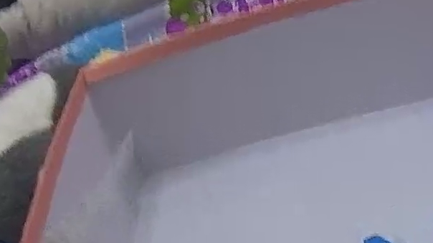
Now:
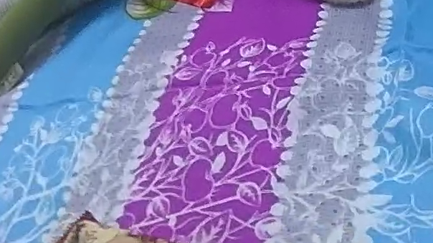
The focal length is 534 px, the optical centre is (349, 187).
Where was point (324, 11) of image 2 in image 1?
out of view
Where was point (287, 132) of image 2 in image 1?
out of view
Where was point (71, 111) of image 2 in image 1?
out of view
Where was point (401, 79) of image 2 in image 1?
out of view
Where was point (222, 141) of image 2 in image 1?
out of view
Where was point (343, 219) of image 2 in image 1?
out of view
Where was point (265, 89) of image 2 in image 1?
out of view
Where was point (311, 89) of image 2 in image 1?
out of view
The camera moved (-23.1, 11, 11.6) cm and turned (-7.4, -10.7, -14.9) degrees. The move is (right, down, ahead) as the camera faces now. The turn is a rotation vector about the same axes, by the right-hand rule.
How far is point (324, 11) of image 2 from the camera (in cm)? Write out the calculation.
In image 1: out of view, so can't triangulate
Depth by eye ≈ 30.4 cm
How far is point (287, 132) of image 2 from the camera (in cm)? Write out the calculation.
In image 1: out of view, so can't triangulate
Depth by eye ≈ 23.9 cm
